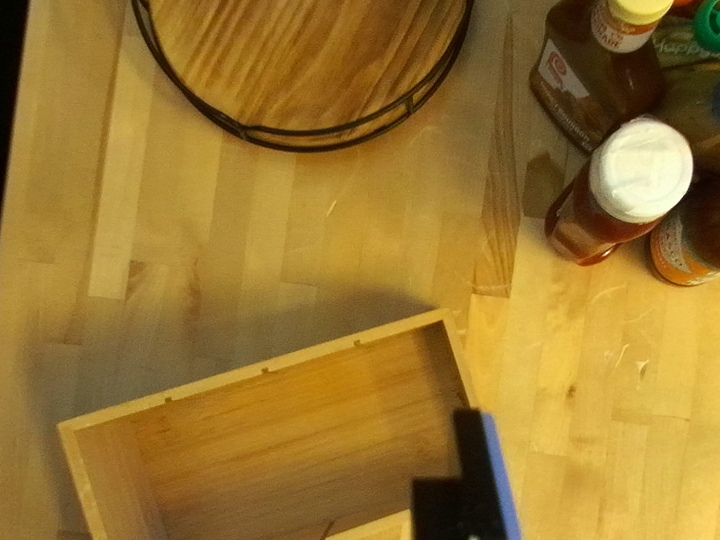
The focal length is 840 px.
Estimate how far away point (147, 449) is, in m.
0.611
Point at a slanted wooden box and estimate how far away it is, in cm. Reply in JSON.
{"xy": [246, 467], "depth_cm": 61.4}
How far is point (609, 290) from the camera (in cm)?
61.3
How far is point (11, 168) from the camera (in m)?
0.628
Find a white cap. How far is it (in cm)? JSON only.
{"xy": [642, 159], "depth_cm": 46.5}
